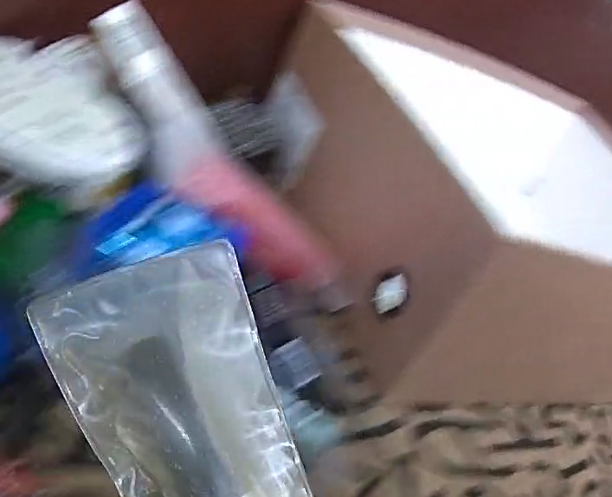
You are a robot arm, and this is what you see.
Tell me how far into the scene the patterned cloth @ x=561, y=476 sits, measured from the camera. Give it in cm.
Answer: 34.0
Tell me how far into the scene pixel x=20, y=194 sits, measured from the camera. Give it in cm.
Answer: 29.2
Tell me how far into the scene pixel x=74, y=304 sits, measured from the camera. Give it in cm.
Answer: 14.9
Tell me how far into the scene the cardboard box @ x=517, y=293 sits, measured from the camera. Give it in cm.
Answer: 28.9
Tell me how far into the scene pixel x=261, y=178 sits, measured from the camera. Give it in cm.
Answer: 45.6
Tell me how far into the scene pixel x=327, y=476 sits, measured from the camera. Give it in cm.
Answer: 26.7
